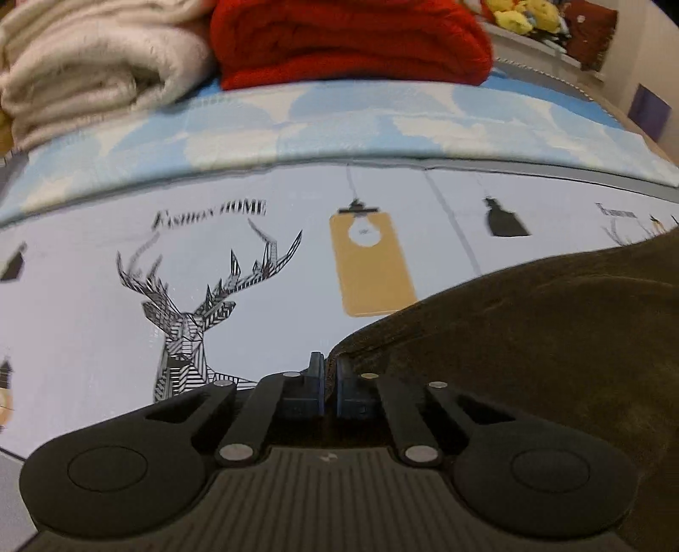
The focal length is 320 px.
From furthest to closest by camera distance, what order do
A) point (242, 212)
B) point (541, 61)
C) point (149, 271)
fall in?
1. point (541, 61)
2. point (242, 212)
3. point (149, 271)

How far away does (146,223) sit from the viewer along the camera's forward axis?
296mm

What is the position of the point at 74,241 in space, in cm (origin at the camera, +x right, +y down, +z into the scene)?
(-30.8, -5.3, 28.2)

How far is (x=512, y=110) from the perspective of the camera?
49.7 cm

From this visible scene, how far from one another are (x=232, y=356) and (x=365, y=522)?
7.61 inches

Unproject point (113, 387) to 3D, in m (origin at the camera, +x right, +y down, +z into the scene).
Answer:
(-0.172, 0.079, 0.196)

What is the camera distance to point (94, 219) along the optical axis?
0.992ft

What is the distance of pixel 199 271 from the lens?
10.29 inches

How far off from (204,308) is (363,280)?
0.132m

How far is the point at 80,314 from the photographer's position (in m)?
0.229

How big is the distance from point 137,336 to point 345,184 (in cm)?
25.6

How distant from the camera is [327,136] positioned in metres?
0.387

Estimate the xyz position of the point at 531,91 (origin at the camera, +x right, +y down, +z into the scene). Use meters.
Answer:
(0.550, -0.538, 0.620)

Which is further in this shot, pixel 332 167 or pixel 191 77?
pixel 191 77

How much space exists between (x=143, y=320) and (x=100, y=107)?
1.724 feet

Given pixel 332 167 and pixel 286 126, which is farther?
pixel 286 126

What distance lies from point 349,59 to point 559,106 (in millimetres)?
572

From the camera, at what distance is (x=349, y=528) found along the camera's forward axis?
0.134 feet

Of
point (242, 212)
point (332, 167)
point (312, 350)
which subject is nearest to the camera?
point (312, 350)

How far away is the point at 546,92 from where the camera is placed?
2.154 ft

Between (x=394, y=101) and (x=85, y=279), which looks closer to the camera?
(x=85, y=279)

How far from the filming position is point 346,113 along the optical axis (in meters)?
0.433

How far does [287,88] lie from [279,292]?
1.444 feet
